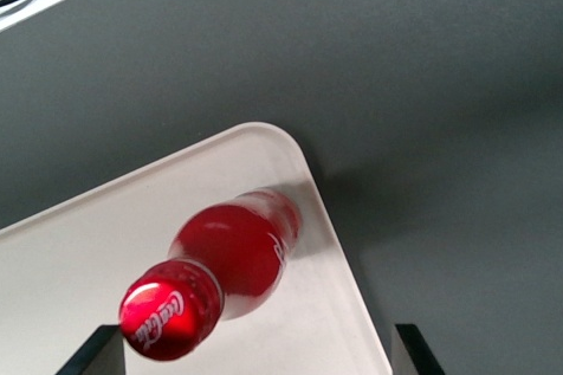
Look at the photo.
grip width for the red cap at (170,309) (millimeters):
31
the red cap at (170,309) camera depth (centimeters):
13.5
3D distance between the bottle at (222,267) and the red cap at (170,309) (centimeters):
4.0
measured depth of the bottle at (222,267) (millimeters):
173
